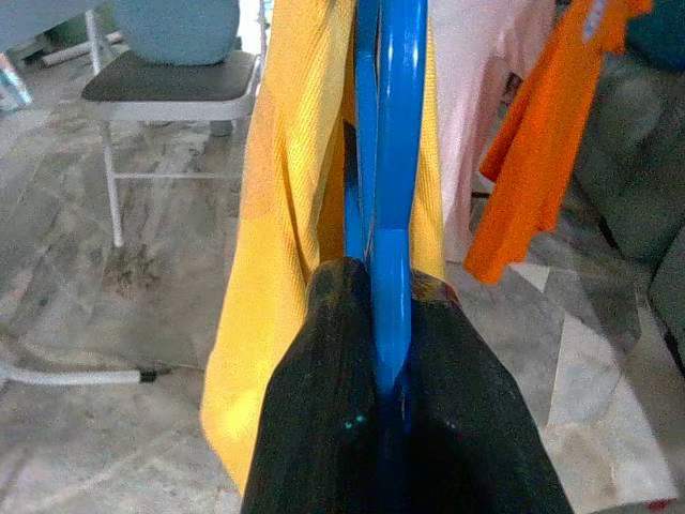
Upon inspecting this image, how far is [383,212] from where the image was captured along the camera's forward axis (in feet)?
0.225

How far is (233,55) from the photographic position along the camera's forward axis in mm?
1109

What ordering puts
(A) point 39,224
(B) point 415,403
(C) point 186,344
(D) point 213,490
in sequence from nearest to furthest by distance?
(B) point 415,403 → (D) point 213,490 → (C) point 186,344 → (A) point 39,224

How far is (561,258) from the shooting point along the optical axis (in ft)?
3.961

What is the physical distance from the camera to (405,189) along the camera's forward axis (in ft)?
0.220

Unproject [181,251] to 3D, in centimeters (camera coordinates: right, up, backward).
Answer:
(-43.6, 1.2, -115.3)

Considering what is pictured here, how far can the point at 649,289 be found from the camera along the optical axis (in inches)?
42.70

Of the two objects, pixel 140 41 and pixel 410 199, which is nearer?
pixel 410 199

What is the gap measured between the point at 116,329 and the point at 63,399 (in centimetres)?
17.2

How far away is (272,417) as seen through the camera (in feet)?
0.196

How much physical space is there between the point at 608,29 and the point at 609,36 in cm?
1.3

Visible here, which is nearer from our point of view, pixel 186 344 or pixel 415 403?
pixel 415 403

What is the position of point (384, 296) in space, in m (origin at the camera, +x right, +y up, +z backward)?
(0.006, -0.006, -0.069)

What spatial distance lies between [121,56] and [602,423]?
137.3 centimetres

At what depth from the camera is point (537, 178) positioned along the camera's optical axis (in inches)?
31.82

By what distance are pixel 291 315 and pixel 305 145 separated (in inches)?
1.72

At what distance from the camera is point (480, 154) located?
87.3cm

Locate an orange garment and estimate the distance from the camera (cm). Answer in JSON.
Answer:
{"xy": [536, 139], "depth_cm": 74.0}
